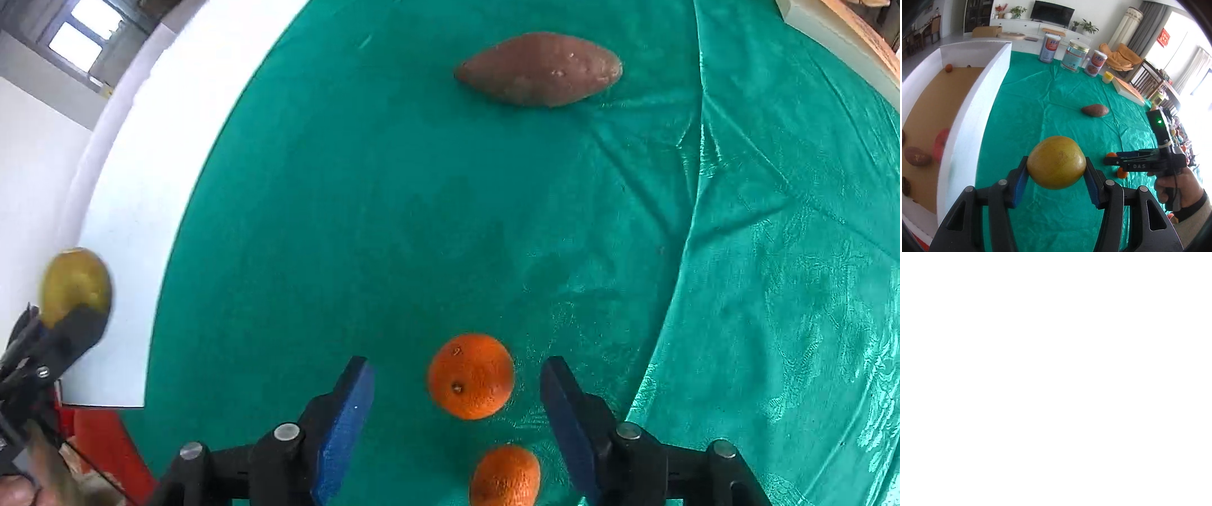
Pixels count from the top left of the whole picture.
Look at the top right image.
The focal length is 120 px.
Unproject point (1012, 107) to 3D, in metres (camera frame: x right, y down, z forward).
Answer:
(-0.104, -0.050, 0.274)

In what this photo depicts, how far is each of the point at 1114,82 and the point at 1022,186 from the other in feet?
2.064

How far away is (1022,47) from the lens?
1.673m

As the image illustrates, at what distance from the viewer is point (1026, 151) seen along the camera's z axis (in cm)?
22.7

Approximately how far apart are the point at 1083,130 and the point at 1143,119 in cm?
39.1

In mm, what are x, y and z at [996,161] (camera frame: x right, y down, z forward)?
(-110, 62, 196)

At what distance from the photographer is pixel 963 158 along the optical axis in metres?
0.121

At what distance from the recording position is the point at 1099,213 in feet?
0.628

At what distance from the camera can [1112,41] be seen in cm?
195.7

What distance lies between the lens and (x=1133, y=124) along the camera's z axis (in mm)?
401

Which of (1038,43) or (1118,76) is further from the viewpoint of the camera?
(1118,76)

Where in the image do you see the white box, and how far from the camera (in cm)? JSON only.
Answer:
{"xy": [966, 124], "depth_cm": 12.7}

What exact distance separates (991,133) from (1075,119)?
208 mm

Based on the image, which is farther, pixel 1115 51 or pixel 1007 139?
pixel 1115 51

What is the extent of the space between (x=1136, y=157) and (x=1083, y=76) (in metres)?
0.410

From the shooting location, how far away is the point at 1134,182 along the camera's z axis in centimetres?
25.8

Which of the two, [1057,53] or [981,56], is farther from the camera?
[1057,53]

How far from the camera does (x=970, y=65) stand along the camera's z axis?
300 millimetres
